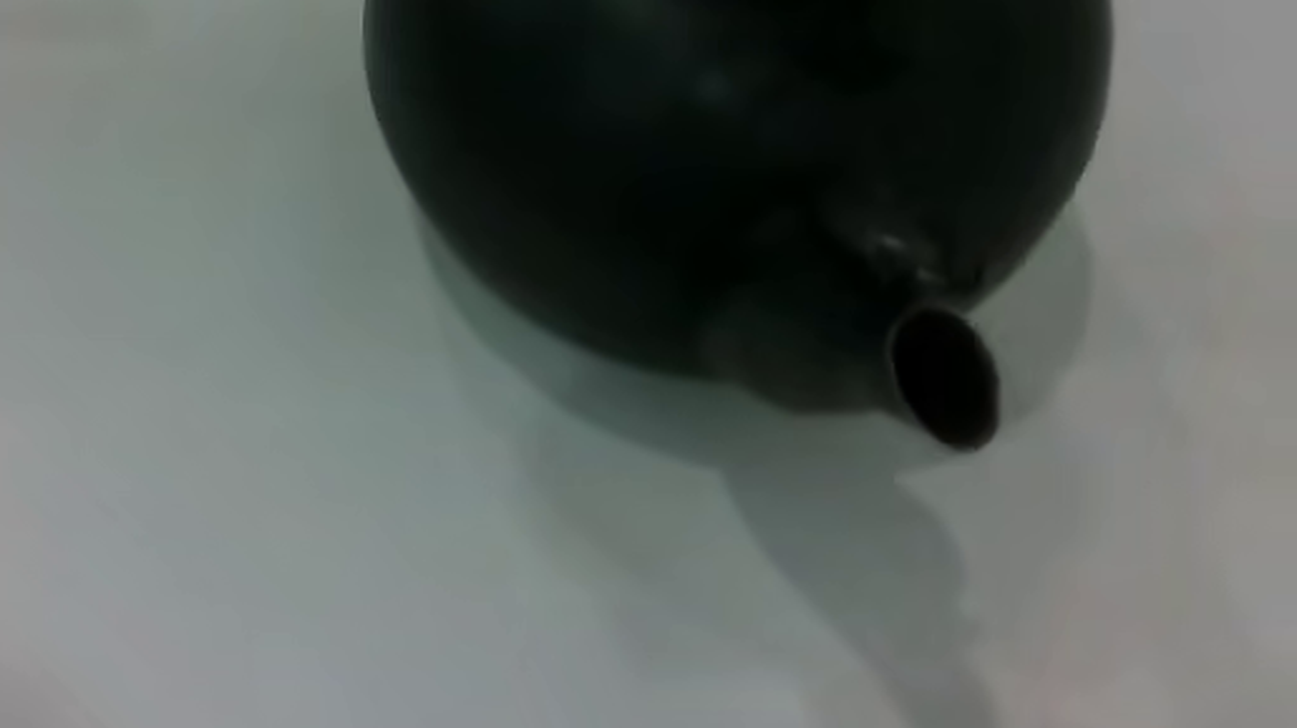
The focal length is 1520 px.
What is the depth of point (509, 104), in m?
0.227
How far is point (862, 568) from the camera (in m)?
0.262
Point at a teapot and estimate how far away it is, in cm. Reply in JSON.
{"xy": [739, 13], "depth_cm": 21.2}
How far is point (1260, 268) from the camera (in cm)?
31.3
